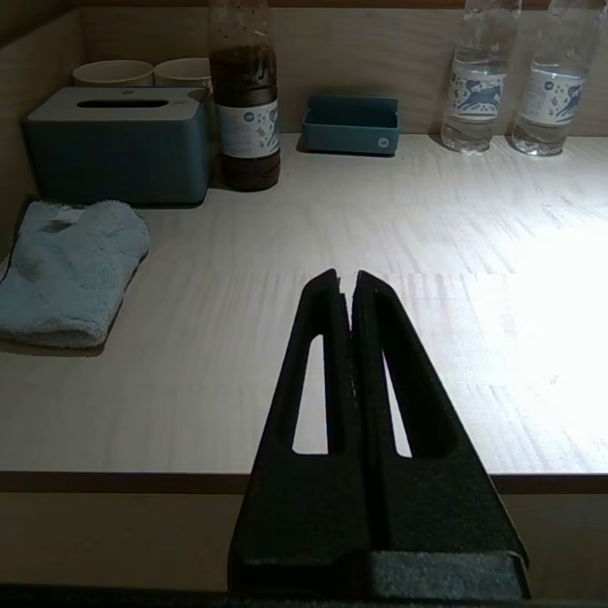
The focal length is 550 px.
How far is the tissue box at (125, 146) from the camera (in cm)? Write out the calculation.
True size: about 16.7 cm
Edge pixels: (28, 146), (207, 147)
Apparent size = sqrt((207 - 28)^2 + (147 - 146)^2) = 179 px
Distance from the camera = focal length * true size / apparent size = 550 * 16.7 / 179 = 51.3 cm
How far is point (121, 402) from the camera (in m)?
0.348
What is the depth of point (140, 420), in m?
0.337
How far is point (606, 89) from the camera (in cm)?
68.3
